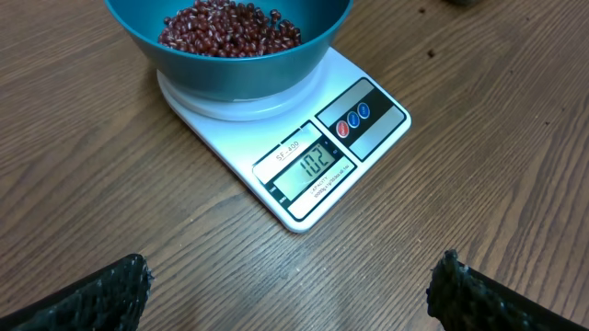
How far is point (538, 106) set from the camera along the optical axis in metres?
0.308

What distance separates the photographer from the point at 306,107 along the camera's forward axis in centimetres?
25.2

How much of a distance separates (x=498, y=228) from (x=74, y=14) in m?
0.458

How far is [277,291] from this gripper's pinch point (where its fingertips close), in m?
0.126

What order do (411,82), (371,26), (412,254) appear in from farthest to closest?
1. (371,26)
2. (411,82)
3. (412,254)

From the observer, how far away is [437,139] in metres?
0.278

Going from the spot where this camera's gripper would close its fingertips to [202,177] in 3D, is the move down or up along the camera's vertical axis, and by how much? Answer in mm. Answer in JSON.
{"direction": "up", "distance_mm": 24}

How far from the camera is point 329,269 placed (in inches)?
8.57

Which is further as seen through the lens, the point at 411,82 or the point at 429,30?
the point at 429,30

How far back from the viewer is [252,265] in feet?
0.705

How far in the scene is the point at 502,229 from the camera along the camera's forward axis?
24.3 centimetres

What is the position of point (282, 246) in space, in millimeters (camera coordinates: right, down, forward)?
(-10, 60, 222)

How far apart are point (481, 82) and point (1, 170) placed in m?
0.446

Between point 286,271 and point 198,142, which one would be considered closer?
point 286,271

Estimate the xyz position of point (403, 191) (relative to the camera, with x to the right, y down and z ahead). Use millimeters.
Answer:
(91, 21, 251)

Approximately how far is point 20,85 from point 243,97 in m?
0.220

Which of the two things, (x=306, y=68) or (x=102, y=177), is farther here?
(x=102, y=177)

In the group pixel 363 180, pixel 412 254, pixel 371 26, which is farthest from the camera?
pixel 371 26

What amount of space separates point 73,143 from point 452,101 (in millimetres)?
350

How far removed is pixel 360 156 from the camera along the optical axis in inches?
9.62

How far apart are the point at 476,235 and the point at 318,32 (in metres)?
0.212

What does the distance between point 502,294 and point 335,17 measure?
0.206 m

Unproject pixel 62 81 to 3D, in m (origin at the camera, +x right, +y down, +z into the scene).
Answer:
(-0.215, -0.079, 0.272)

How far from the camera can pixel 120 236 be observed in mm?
216

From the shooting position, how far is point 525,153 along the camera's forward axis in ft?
0.917

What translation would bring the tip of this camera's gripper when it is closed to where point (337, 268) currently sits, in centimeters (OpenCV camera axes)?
(3.1, 4.1, 12.3)

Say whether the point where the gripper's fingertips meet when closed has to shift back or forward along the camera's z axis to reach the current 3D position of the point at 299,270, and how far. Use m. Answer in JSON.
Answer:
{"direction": "forward", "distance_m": 0.121}
